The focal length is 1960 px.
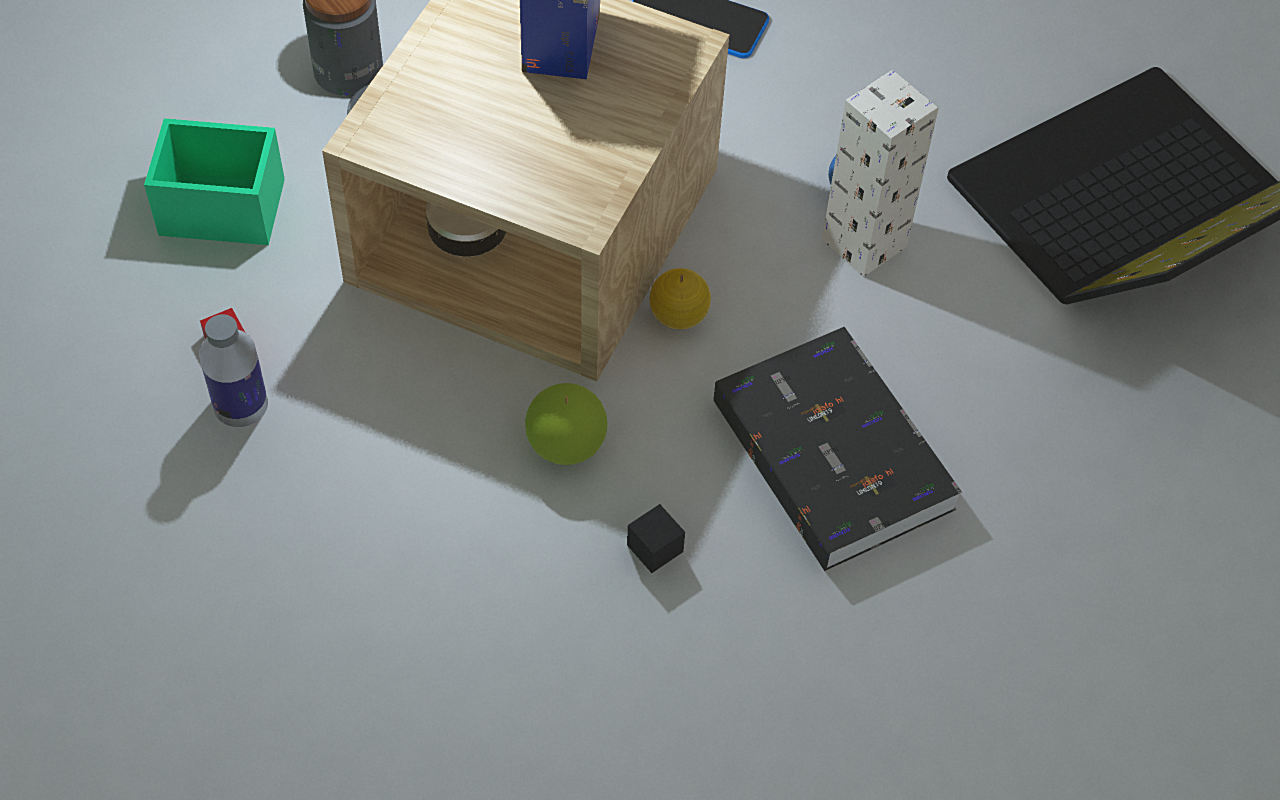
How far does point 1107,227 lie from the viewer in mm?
2119

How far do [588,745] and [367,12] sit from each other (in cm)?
84.8

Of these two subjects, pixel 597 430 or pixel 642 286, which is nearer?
pixel 597 430

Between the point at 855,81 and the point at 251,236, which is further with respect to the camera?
the point at 855,81

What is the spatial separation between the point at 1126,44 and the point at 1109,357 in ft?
1.489

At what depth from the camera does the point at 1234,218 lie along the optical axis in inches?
80.07

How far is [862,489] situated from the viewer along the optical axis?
1901 mm

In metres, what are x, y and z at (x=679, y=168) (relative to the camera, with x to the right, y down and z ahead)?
(0.040, -0.236, 2.000)

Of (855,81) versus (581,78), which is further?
(855,81)

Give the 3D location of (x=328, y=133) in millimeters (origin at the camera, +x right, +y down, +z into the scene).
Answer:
(-346, -296, 2178)

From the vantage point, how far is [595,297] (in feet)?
6.188

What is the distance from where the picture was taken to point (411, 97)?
1931mm

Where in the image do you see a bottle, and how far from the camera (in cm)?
(232, 373), 188.5 cm

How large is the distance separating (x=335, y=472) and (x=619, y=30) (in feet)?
1.739

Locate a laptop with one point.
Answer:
(1120, 190)

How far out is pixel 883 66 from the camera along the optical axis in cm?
225.8

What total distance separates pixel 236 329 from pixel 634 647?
48.4 centimetres

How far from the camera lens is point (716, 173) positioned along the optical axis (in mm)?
2162

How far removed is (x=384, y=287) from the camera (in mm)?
2041
